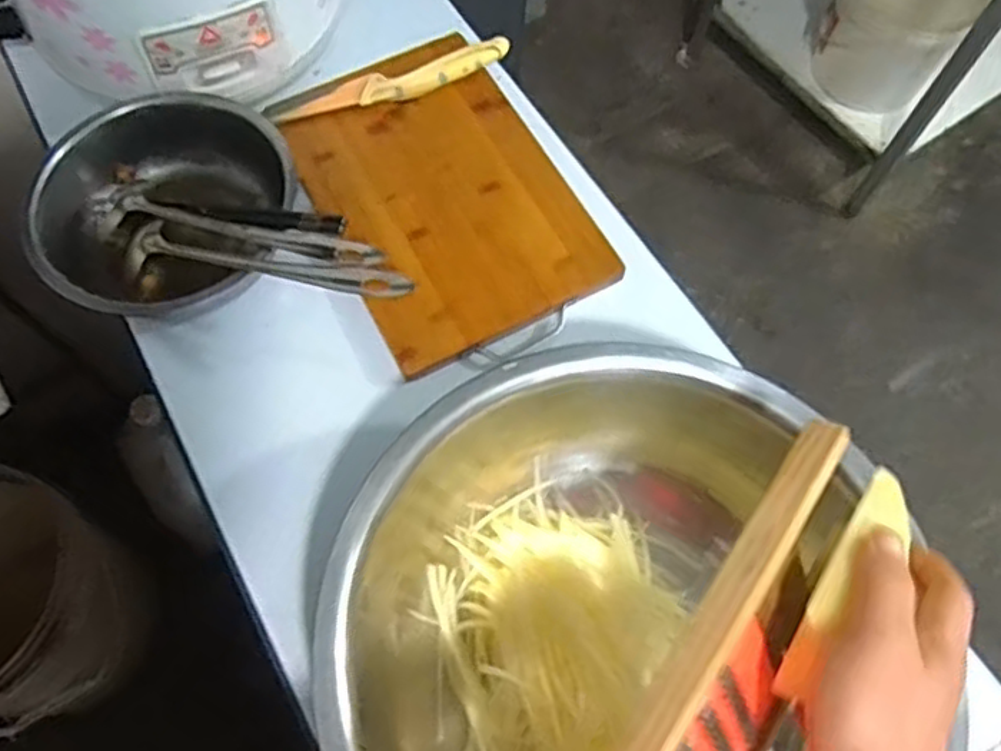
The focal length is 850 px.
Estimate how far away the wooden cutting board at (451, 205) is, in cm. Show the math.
Edge pixels: (347, 107), (475, 352)
Physical size ≈ 23.7 cm
Size in pixels = √((475 − 347)² + (352 − 107)²) = 276 px
Depth = focal length × physical size ÷ size in pixels = 850 × 23.7 ÷ 276 = 73.0 cm
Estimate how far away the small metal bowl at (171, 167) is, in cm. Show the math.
Edge pixels: (26, 204), (296, 204)
Physical size ≈ 21.8 cm
Size in pixels = 296 − 26 = 270 px
Depth = focal length × physical size ÷ size in pixels = 850 × 21.8 ÷ 270 = 68.6 cm
